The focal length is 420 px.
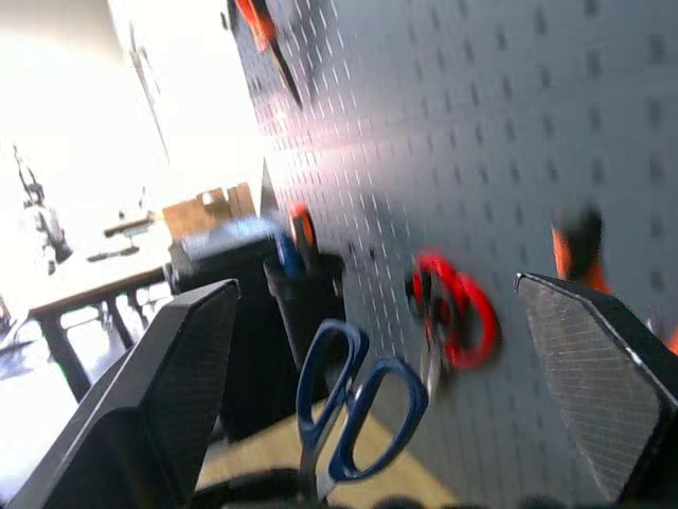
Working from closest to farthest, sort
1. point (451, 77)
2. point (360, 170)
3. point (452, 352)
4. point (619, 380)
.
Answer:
1. point (619, 380)
2. point (451, 77)
3. point (452, 352)
4. point (360, 170)

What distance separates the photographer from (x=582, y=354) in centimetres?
7.9

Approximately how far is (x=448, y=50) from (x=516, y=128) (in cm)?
6.8

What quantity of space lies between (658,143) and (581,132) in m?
0.03

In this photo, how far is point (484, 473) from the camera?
0.36 metres

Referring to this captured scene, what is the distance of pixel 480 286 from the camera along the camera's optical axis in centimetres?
29.6

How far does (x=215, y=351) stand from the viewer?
0.09m

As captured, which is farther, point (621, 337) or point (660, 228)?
point (660, 228)

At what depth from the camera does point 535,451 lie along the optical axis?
29.7 cm

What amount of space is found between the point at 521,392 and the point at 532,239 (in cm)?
11.5

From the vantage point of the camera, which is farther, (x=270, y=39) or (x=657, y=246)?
(x=270, y=39)

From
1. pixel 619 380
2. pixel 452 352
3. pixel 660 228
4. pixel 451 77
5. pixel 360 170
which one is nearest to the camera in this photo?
pixel 619 380

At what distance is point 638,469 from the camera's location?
6.7 centimetres

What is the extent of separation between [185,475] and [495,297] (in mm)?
255

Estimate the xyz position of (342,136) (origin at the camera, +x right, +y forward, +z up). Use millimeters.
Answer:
(9, 420, 120)

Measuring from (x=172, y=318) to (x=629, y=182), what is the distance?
8.02 inches

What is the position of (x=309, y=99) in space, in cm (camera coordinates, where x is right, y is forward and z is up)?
(-2.5, 44.7, 16.8)

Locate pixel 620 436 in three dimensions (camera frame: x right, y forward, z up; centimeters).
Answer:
(4.8, 6.9, -3.0)

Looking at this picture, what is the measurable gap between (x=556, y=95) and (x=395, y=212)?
0.18m

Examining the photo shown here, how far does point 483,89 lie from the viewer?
0.25m

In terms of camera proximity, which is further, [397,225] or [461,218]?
[397,225]

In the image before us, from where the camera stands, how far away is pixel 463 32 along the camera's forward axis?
0.797ft

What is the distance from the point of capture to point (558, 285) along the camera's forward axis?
0.09 metres
